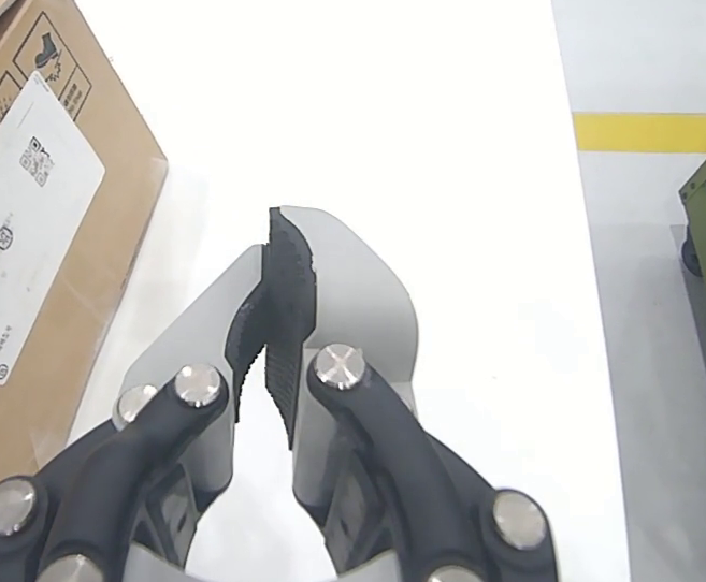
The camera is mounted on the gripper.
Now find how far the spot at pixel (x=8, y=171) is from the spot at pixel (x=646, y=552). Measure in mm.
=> Straight line: 931 mm.
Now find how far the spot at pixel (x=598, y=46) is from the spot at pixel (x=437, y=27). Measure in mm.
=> Straight line: 984 mm.
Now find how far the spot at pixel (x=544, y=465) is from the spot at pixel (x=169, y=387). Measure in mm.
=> Straight line: 232 mm.
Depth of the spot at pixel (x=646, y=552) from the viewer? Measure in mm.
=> Somewhere near 803 mm.
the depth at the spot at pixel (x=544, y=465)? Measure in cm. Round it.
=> Depth: 27 cm.
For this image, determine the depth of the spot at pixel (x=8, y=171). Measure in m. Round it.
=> It's roughly 0.21 m from the lens.
